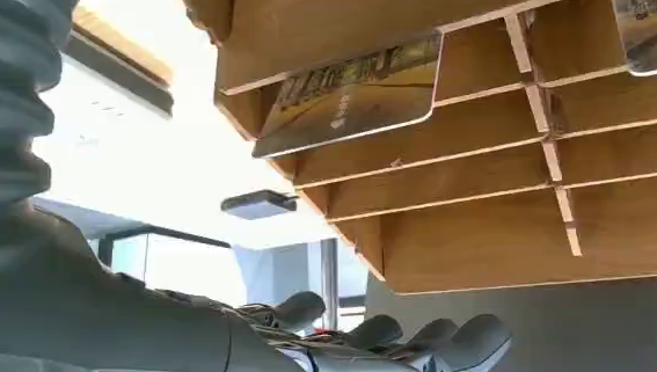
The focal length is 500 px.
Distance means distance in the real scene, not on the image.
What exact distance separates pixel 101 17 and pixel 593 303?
321 mm

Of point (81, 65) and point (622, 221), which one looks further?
point (81, 65)

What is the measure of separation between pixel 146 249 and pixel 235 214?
3321mm

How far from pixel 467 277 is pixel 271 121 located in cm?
13.4

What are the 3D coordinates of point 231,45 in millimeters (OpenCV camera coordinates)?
(-34, -50, 187)

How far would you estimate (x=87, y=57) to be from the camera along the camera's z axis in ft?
0.94

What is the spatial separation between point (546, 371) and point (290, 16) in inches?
9.63

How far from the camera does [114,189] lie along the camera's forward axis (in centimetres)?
54.1

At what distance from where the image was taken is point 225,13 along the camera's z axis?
0.19m

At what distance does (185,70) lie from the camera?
32.5 centimetres

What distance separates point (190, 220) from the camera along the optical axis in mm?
660

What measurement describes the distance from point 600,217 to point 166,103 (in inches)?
10.34

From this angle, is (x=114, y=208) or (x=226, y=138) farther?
(x=114, y=208)

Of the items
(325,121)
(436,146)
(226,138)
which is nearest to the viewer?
(325,121)

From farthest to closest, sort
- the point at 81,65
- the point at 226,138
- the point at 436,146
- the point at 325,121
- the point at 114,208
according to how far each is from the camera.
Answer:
the point at 114,208 > the point at 226,138 > the point at 81,65 > the point at 436,146 > the point at 325,121

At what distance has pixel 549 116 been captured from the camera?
0.16 meters

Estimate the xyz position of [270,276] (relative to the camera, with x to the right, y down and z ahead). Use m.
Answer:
(-0.182, 0.294, 1.647)

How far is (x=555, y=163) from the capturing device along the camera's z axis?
0.560 ft

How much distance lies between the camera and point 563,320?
290mm

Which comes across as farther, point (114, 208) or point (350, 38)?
point (114, 208)

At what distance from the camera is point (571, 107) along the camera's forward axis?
0.531 ft

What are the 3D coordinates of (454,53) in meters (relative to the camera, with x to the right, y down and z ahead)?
(0.043, -0.045, 0.167)

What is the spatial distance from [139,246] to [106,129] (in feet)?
11.88
